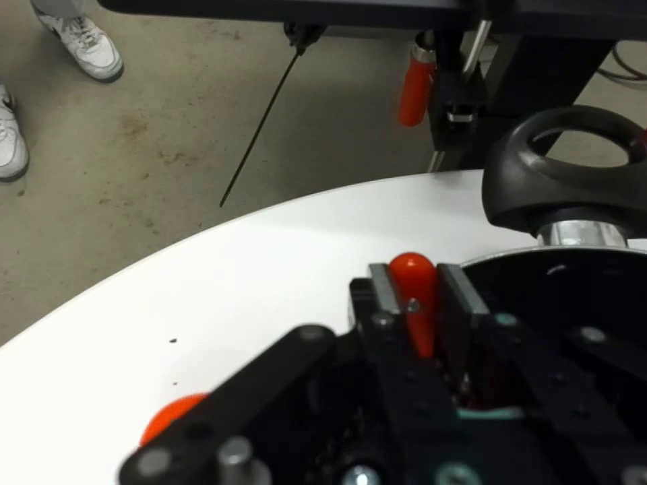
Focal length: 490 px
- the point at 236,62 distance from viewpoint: 129.7 cm
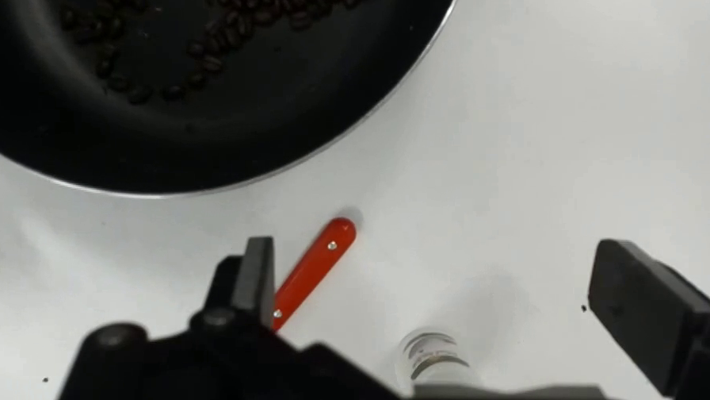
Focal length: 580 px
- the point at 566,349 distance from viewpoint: 34.8 cm
